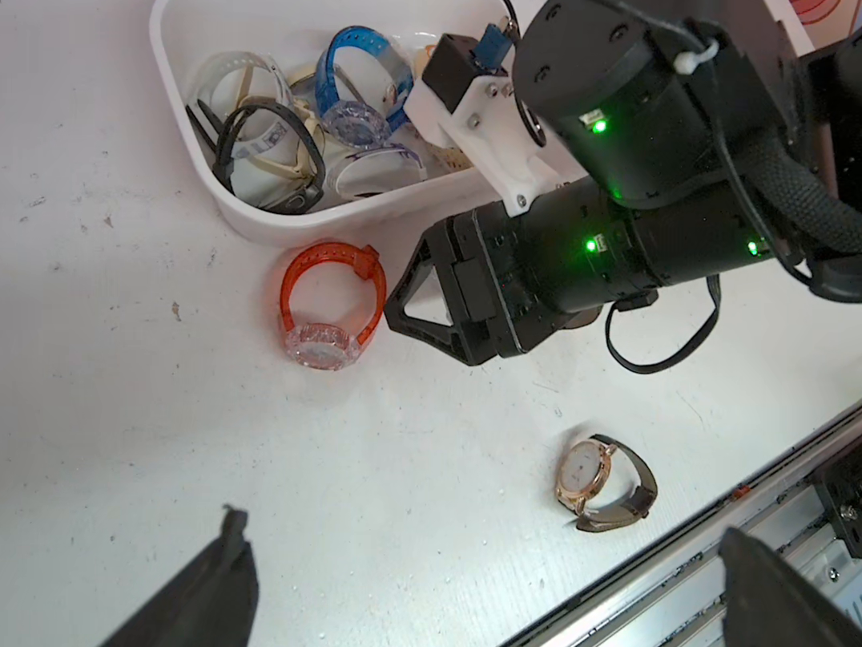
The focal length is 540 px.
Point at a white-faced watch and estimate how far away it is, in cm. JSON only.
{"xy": [588, 457], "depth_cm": 35.4}
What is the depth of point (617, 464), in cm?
38.8
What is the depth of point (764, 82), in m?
0.15
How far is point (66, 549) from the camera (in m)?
0.26
